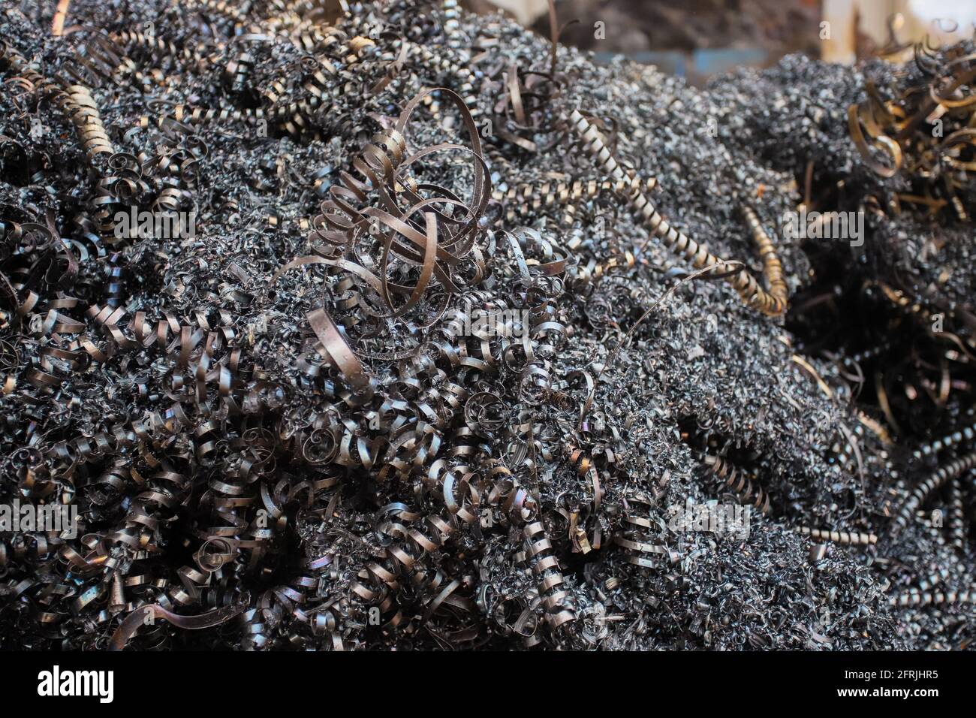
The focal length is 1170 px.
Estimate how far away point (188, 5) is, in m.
0.967
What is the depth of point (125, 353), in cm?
76.4
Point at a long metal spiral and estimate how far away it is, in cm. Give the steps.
Position in the image: (683, 240)
Edges: (570, 123), (784, 303)
Apparent span = √((784 - 570)² + (303 - 123)²) = 280 px
True span ≈ 22.0 cm
Depth = focal length · true span / apparent span = 1170 · 22.0 / 280 = 91.9 cm
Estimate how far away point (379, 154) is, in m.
0.755
